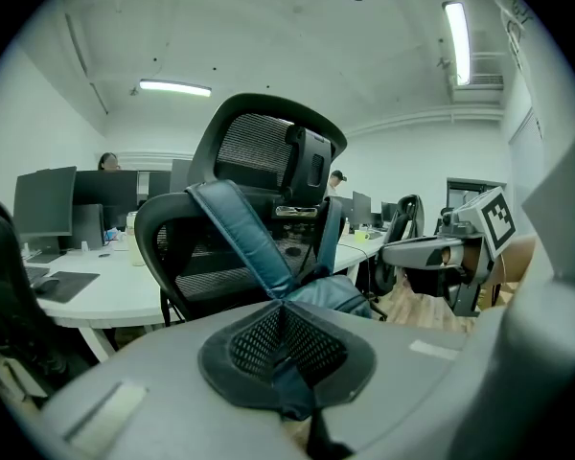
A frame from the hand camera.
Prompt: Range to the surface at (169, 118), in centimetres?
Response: 194 centimetres

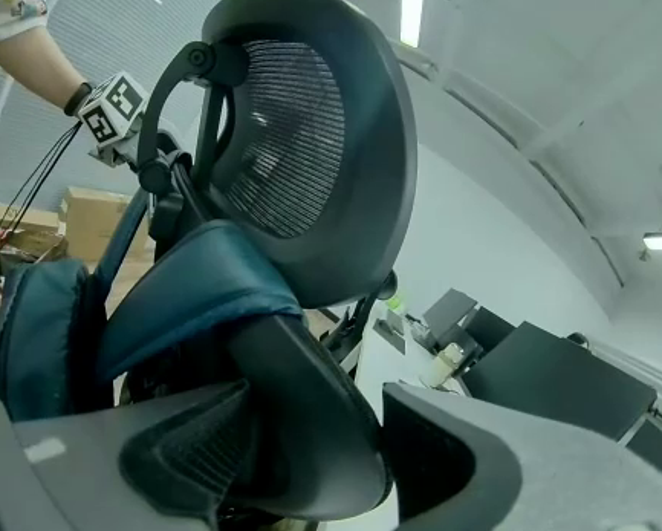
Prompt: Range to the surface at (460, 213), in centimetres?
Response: 247 centimetres

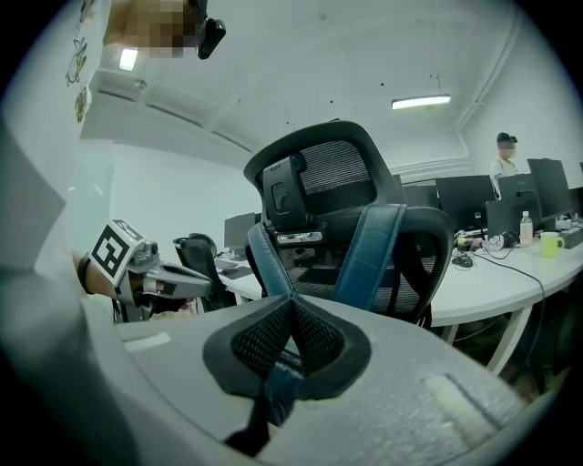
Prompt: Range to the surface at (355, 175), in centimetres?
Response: 22 centimetres

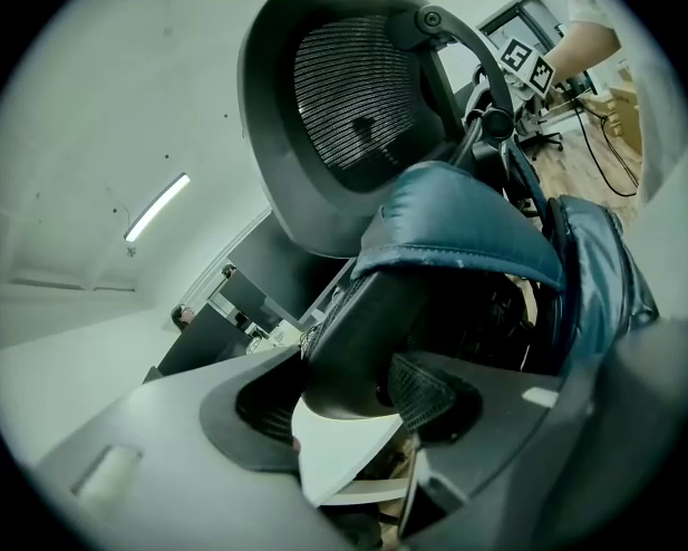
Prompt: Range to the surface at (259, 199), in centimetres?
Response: 314 centimetres

